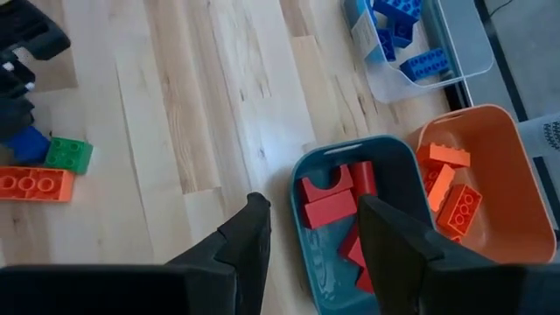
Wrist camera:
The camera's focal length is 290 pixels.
If you number the objects in this photo along a horizontal line so that the green block at (68,154) gets a smaller number than the blue block at (429,64), do you start counting from the right or left?
Answer: left
Would tapping the orange block at (30,184) from the left move it closer to the middle of the image?
Answer: yes
When swapping the blue block at (429,64) and the green block at (68,154), which object travels toward the right of the frame: the green block at (68,154) or the blue block at (429,64)?
Answer: the green block
If this photo were flipped upside down, would the orange block at (30,184) appear below the blue block at (429,64)?
Answer: no
